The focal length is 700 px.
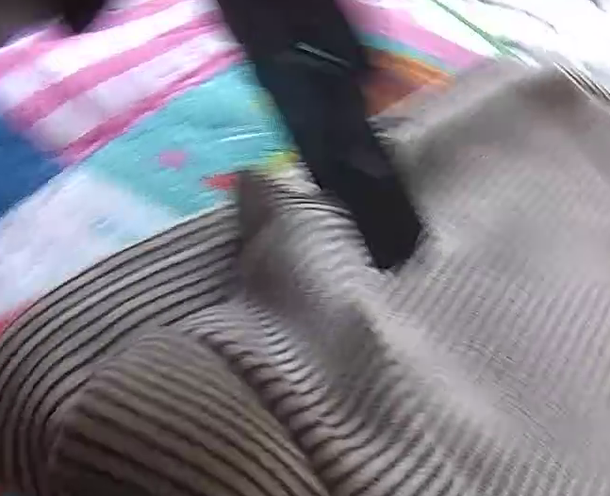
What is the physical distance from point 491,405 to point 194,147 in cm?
17.1

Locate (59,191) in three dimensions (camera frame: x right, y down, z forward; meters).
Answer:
(-0.094, -0.024, 0.259)

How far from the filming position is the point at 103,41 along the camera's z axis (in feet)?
1.088

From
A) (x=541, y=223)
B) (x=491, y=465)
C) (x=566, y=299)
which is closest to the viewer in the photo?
(x=491, y=465)

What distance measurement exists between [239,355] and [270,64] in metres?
0.059

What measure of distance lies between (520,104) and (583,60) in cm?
20.1

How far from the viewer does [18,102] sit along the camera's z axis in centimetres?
27.8

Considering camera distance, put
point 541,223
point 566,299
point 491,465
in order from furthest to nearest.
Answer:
point 541,223
point 566,299
point 491,465

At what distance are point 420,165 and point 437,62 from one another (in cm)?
15.5

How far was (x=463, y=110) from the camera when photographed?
275 mm

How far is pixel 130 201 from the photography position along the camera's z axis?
0.860 feet

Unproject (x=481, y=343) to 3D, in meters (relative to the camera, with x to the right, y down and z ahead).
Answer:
(0.050, 0.027, 0.195)

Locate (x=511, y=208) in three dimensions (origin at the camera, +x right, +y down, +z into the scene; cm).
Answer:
(7.3, -1.5, 24.3)

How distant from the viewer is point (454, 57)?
1.283ft

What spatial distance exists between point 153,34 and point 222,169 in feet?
0.383

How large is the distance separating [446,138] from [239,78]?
122mm

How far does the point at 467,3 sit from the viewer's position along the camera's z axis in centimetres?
48.3

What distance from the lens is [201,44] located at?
1.177 feet

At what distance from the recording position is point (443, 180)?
249 mm

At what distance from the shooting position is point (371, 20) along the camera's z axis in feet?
1.340

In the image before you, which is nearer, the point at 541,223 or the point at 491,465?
the point at 491,465
